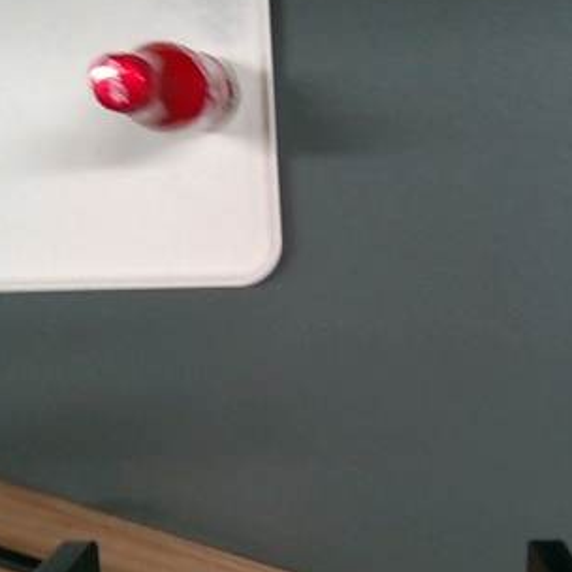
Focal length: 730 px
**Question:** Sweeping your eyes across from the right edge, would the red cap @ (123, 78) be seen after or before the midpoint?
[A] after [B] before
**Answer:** [A]

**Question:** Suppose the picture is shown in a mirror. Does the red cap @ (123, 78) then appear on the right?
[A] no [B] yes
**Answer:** [B]

